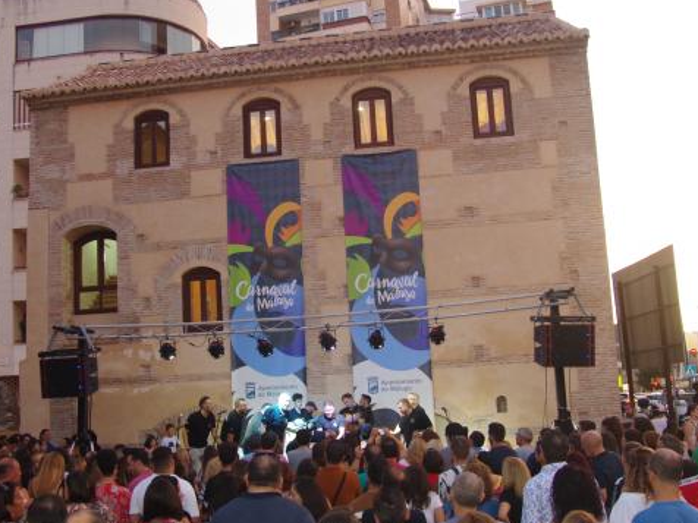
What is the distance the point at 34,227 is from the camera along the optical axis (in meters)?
20.6

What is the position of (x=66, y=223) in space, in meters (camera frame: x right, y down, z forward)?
(-6.95, -0.94, 20.52)

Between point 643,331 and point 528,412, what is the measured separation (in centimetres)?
417

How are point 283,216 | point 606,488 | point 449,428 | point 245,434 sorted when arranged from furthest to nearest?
1. point 283,216
2. point 245,434
3. point 449,428
4. point 606,488

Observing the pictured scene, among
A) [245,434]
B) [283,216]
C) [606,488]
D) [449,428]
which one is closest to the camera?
[606,488]

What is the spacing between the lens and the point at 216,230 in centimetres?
2001

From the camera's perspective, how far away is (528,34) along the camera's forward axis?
19.8 metres

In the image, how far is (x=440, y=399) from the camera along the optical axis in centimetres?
1877

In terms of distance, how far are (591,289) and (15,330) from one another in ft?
69.3

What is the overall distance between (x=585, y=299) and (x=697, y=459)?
9800 mm

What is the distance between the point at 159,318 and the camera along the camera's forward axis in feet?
64.8

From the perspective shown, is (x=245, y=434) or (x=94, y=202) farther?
(x=94, y=202)

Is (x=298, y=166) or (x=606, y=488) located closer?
(x=606, y=488)

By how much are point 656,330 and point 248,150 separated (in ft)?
34.2

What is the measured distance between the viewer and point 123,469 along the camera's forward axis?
7890 millimetres

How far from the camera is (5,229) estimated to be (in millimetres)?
30931

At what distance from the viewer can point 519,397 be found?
1864 centimetres

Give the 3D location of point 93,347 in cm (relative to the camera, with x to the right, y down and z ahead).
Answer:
(-480, 162, 1559)

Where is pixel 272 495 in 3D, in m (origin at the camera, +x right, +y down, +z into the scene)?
(-0.45, 1.38, 4.91)

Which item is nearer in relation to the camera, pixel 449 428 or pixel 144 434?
pixel 449 428

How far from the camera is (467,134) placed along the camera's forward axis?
19.9m

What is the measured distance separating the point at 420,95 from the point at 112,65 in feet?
27.0

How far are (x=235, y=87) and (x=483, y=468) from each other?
15472 mm
